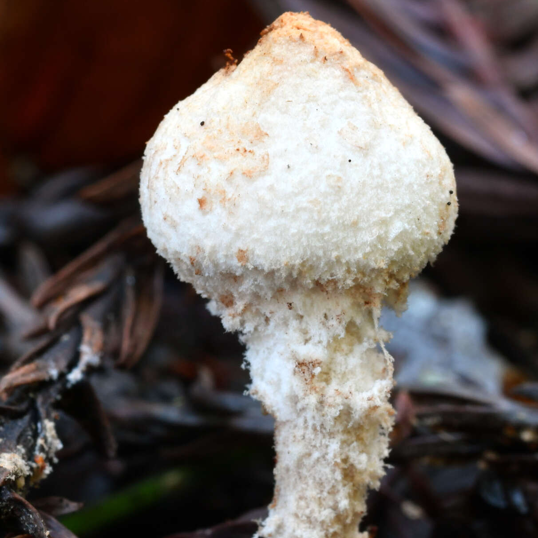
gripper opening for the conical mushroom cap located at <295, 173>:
1.5 cm
